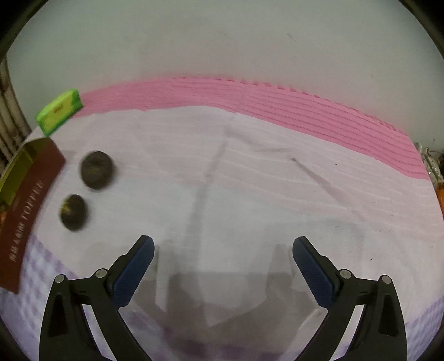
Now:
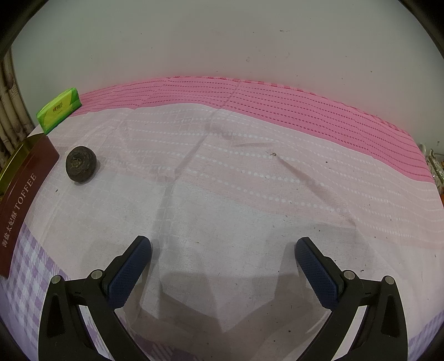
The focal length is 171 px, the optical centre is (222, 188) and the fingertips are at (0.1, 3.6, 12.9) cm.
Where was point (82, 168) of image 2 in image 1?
[101, 174]
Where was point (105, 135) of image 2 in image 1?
[118, 139]
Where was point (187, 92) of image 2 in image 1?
[197, 93]
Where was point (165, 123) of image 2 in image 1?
[182, 126]
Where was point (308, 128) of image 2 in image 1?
[317, 131]
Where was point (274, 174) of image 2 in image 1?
[294, 177]
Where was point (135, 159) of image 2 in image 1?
[157, 163]
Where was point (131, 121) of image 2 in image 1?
[145, 124]
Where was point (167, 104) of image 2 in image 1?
[180, 107]
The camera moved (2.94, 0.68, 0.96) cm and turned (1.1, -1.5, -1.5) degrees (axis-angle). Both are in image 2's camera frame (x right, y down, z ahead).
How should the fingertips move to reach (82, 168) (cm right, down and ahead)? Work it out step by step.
In image 1: (101, 174)
Lens distortion: too large to triangulate
Depth by eye: about 14.1 cm
Right of the camera: about -15.5 cm
Down from the camera: about -2.2 cm
Offset = (right, down, depth) - fingertips = (-15.5, -2.2, 14.1) - (0.1, 3.6, 12.9) = (-15.6, -5.8, 1.2) cm
Between the fingers? no
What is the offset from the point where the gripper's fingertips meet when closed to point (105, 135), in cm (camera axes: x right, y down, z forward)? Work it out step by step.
In image 1: (118, 139)
Lens distortion: too large to triangulate
Depth by eye: about 19.6 cm
Right of the camera: about -16.9 cm
Down from the camera: about -7.5 cm
Offset = (right, down, depth) - fingertips = (-16.9, -7.5, 19.6) - (0.1, 3.6, 12.9) = (-17.0, -11.1, 6.7) cm
Between the fingers? no
